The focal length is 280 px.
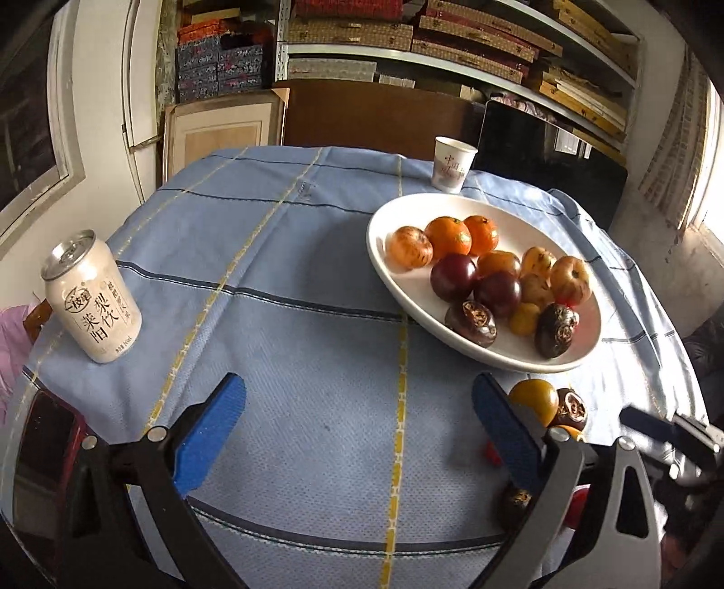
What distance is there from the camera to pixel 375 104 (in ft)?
3.272

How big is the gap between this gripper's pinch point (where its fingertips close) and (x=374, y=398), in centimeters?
5.1

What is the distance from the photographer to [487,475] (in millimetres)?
136

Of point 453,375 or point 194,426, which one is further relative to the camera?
point 453,375

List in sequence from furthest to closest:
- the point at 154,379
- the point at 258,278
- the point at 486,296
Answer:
the point at 258,278
the point at 486,296
the point at 154,379

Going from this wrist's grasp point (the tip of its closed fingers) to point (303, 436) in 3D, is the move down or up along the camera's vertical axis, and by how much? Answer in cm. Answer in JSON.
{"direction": "down", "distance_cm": 4.6}

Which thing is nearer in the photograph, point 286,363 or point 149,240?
point 286,363

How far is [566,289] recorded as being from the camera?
19.4 centimetres

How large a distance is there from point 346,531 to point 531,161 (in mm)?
1419

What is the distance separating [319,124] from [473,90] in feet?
2.505

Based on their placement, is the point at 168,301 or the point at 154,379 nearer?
the point at 154,379

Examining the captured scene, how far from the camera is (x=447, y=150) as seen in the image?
0.381m

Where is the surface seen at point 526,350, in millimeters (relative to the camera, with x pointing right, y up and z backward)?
(138, -42, -195)

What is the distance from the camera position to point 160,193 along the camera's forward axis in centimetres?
32.5

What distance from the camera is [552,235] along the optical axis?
0.387 meters

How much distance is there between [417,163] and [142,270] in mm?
505

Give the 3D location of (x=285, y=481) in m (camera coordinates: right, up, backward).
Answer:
(-0.040, -0.101, -0.127)

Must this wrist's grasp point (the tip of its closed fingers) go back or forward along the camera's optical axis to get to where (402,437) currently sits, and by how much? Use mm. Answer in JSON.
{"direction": "forward", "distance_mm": 23}

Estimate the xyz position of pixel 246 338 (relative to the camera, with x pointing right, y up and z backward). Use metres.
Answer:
(-0.082, -0.029, -0.192)

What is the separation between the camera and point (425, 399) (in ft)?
0.568

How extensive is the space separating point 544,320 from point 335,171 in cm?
39.3

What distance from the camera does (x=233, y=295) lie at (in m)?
0.219

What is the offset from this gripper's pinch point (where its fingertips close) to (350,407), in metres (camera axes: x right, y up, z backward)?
(-0.004, -0.033, -0.035)

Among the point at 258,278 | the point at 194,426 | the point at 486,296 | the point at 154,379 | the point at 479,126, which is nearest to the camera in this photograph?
the point at 194,426

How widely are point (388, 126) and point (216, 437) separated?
4.213 ft

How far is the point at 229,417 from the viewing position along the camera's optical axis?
3.72 inches

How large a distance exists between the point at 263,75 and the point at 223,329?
1365 millimetres
